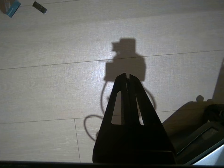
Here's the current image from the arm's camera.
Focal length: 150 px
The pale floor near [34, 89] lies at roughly 54.6 cm from the camera.
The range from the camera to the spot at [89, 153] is 57.3 cm.
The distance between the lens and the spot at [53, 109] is 55.5 cm.
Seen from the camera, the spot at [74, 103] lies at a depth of 54.8 cm.
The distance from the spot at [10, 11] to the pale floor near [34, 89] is 26.6 cm.
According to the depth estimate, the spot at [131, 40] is 51.0 cm from the camera.
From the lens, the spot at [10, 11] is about 50.3 cm away.
